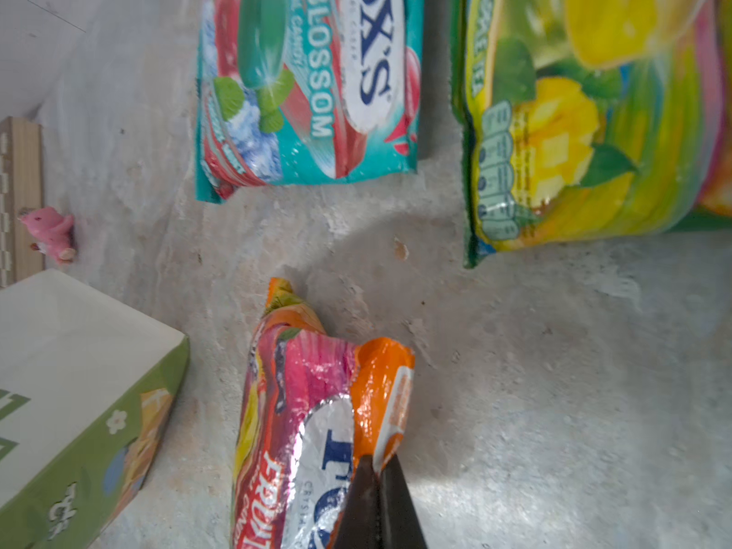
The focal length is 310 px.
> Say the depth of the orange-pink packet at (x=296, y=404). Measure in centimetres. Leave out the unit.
11.3
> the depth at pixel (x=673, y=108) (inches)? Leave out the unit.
2.9
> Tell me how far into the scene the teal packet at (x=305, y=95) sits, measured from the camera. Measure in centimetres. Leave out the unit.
15.1
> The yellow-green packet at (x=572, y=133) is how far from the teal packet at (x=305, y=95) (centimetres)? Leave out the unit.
11.5
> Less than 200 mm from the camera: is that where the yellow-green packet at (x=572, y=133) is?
Yes.
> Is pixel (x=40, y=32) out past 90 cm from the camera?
No.
